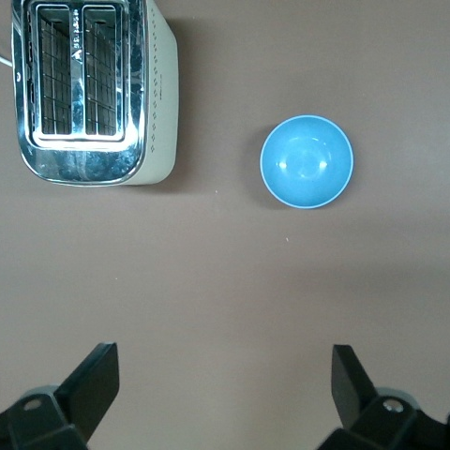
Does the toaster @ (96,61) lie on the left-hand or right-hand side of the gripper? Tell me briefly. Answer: To line up with the toaster @ (96,61), the gripper must shift left.
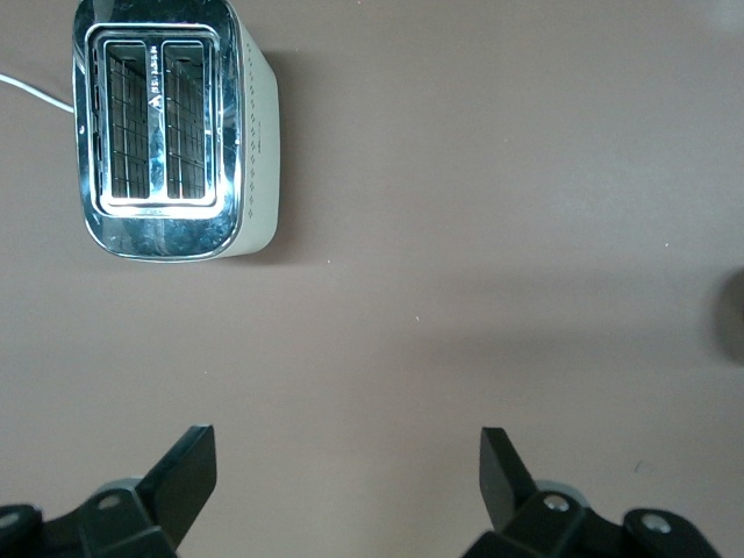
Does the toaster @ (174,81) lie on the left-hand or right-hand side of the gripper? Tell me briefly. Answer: To line up with the toaster @ (174,81), the gripper must shift left.
